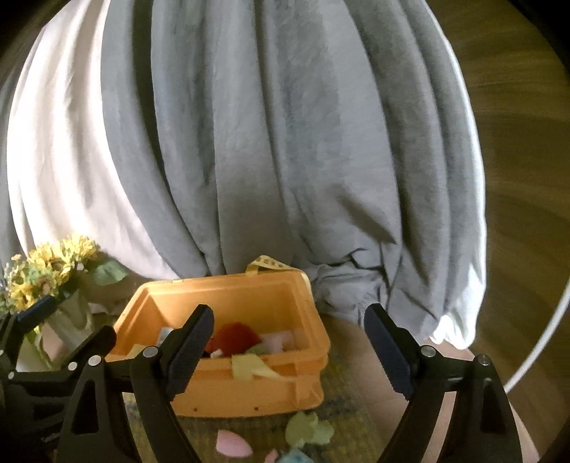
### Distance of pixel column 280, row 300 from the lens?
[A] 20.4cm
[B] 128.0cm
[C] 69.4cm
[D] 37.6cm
D

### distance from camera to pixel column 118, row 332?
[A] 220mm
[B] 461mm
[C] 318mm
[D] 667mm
A

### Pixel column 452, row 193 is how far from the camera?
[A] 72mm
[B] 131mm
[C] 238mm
C

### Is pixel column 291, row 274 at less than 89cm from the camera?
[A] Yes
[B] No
A

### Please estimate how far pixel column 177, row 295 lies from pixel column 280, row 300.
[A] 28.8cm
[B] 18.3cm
B

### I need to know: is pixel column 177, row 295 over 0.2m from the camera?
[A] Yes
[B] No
A

